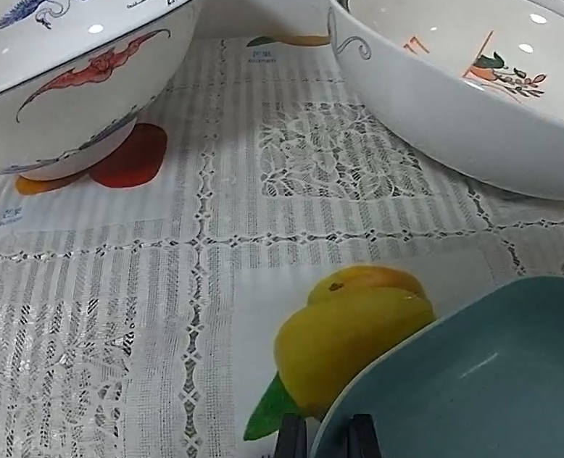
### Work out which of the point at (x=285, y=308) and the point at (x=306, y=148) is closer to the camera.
The point at (x=285, y=308).

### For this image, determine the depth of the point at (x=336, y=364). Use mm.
134mm.

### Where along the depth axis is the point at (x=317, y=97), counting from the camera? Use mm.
241mm.

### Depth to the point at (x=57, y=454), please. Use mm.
120mm.

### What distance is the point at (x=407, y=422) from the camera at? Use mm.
129mm.

